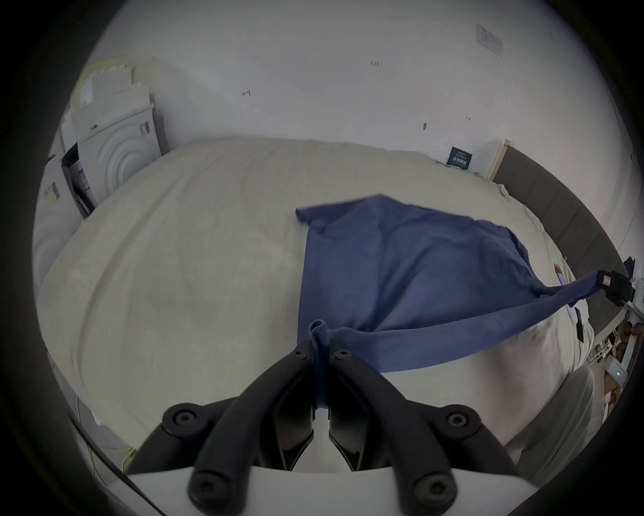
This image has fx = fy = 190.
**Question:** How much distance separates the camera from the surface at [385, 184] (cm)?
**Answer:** Close to 50.7 centimetres.

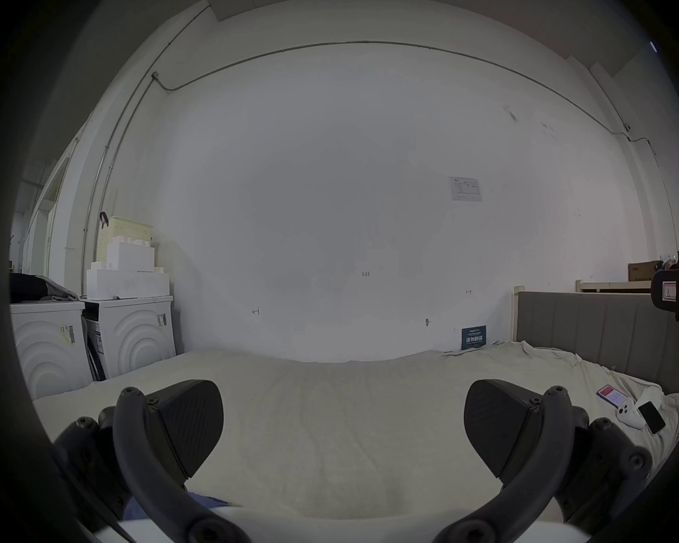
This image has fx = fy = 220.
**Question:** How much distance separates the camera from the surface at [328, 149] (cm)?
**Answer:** Close to 123.0 centimetres.

